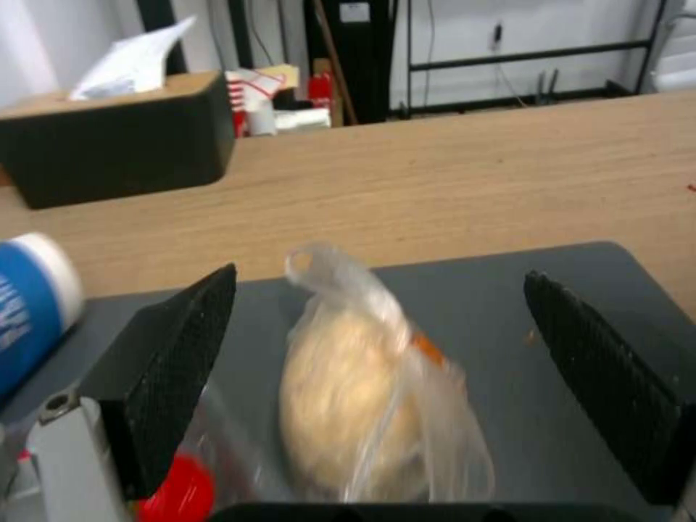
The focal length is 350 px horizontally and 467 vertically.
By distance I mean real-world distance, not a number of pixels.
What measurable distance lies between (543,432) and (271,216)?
0.265m

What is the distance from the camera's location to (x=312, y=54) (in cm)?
230.8

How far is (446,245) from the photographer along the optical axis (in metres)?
0.301

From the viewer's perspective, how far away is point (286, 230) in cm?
33.4

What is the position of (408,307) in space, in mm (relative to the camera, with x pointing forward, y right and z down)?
(252, 43, 25)

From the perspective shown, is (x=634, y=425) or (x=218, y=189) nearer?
(x=634, y=425)

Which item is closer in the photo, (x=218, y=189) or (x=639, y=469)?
(x=639, y=469)

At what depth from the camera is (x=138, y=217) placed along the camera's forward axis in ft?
1.226

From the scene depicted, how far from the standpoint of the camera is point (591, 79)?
224.1cm

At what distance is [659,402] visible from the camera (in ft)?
0.230

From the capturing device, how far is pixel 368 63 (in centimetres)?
228.8

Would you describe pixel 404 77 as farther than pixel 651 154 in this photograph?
Yes

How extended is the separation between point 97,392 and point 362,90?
8.127ft

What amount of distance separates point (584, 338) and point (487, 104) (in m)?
2.551

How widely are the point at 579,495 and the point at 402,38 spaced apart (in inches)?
90.79

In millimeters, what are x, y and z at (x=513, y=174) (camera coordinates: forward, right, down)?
(371, 175, -69)

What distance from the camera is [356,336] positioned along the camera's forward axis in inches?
6.64
